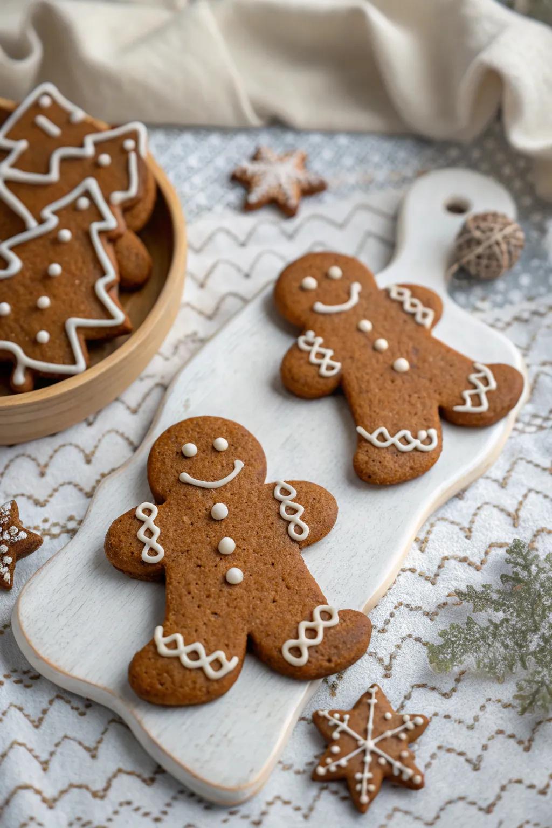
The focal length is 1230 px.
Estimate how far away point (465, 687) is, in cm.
47.2
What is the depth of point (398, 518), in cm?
49.5
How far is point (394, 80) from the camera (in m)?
0.62
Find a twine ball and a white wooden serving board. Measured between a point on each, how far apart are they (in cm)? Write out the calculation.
Twine ball: at (488, 245), depth ≈ 56.0 cm
White wooden serving board: at (295, 443), depth ≈ 51.3 cm
Difference across the image ≈ 12.5 cm
Depth difference = 56.0 − 51.3 = 4.7 cm
Distance = √(difference across the image² + depth difference²) = √(12.5² + 4.7²) = 13.4 cm
